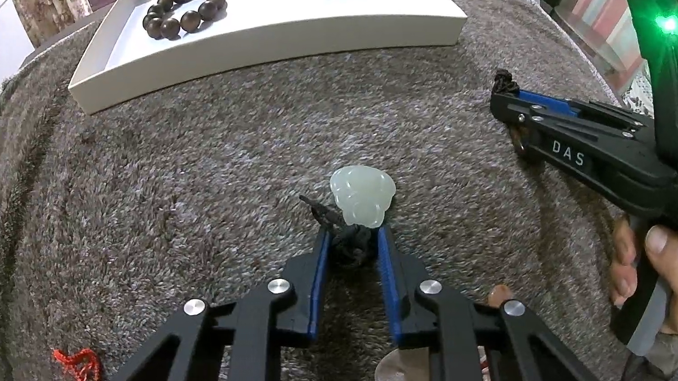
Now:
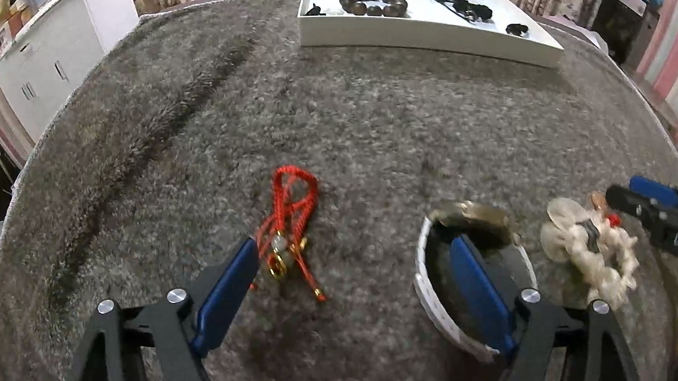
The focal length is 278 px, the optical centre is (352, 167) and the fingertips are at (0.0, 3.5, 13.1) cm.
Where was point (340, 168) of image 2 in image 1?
[108, 323]
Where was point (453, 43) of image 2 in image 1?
[268, 51]
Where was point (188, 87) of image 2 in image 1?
[5, 216]
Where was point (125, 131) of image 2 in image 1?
out of view
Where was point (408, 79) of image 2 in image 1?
[184, 146]
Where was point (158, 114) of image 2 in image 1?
out of view
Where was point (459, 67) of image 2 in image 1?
[271, 92]
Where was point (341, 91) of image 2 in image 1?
[107, 193]
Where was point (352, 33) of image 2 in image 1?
[124, 85]
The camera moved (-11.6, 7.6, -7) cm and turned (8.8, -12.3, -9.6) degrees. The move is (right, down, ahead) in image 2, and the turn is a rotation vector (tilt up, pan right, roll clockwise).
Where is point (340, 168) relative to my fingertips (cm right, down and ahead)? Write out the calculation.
In image 1: (108, 323)
Lens distortion: too large to triangulate
Estimated depth ≈ 17.1 cm
Right of the camera = (x − centre x) × depth ÷ focal length = (340 − 352) × 17.1 ÷ 278 = -0.7 cm
Down from the camera = (y − centre y) × depth ÷ focal length = (168 − 167) × 17.1 ÷ 278 = 0.1 cm
From the fingertips = (right, down, depth) − fingertips = (-0.7, 0.1, 17.1) − (0.0, 3.5, 13.1) = (-0.7, -3.4, 4.0) cm
Is that point where the fingertips would close? no
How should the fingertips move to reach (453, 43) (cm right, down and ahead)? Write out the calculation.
In image 1: (268, 51)
Lens distortion: too large to triangulate
Estimated depth ≈ 26.5 cm
Right of the camera ≈ 10.9 cm
Down from the camera ≈ -13.5 cm
From the fingertips = (right, down, depth) − fingertips = (10.9, -13.5, 26.5) − (0.0, 3.5, 13.1) = (10.9, -17.0, 13.4) cm
Is that point where the fingertips would close? no
